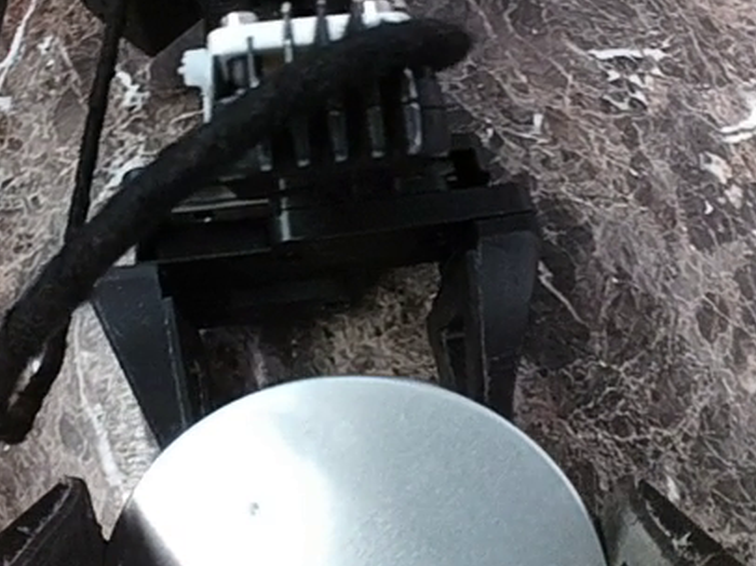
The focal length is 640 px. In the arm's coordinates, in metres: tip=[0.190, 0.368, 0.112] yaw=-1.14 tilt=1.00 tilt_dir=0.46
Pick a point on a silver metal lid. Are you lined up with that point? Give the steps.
Silver metal lid: at (334, 509)
Spot straight below the gripper: (349, 522)
Error right in the picture: about -0.003 m
Error up in the picture: about 0.001 m
Picture right, in the arm's axes = (cos(yaw), sin(yaw)) = (cos(-1.14), sin(-1.14)) = (0.418, -0.909)
Picture up, in the arm's axes = (-sin(yaw), cos(yaw)) = (0.909, 0.418)
Move = error right * picture right + error up * picture up = -0.003 * (0.418, -0.909) + 0.001 * (0.909, 0.418) = (0.000, 0.003) m
Target = tip + move = (0.190, 0.368) + (0.000, 0.003) = (0.190, 0.371) m
Distance to move = sqrt(0.000^2 + 0.003^2) = 0.003 m
Lined up (within 0.02 m)? 0.003 < 0.02, so yes
